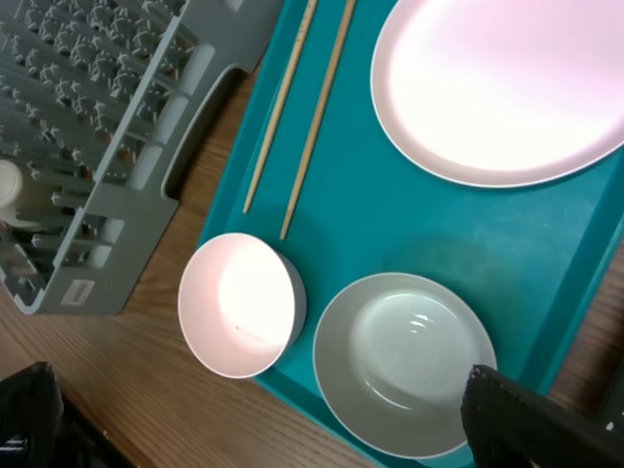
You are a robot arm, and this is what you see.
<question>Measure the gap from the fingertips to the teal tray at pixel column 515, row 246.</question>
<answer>10 inches</answer>
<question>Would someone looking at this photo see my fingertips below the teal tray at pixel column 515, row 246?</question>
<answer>yes</answer>
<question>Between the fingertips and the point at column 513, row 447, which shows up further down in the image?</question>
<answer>the point at column 513, row 447</answer>
